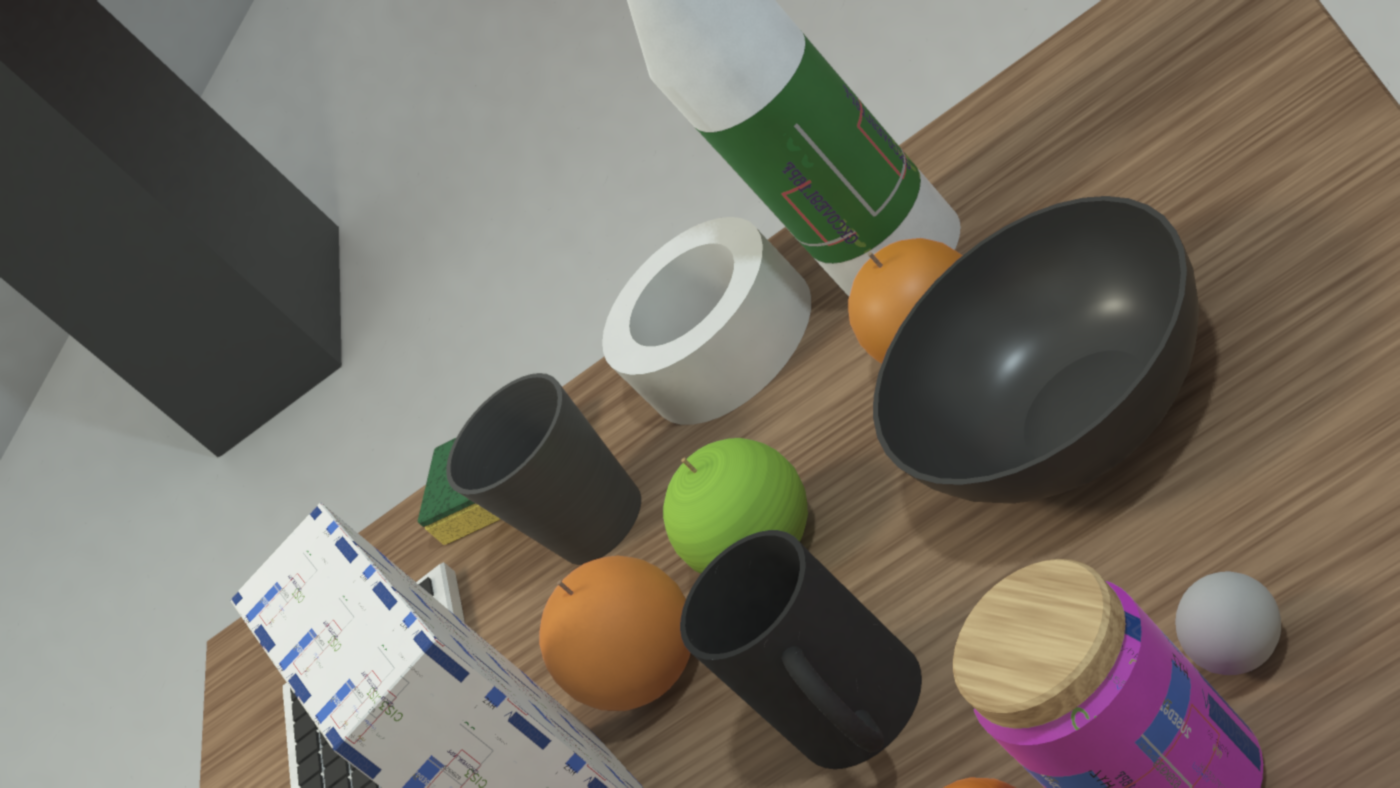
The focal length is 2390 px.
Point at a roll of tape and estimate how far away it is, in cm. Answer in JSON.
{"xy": [725, 338], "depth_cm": 133.0}
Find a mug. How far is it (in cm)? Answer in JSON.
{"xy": [807, 655], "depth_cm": 106.8}
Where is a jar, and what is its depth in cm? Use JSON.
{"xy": [1095, 688], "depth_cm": 89.0}
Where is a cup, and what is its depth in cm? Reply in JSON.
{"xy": [555, 481], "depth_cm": 130.3}
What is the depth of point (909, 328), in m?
1.200
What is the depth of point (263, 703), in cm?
147.8
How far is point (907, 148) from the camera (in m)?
1.415
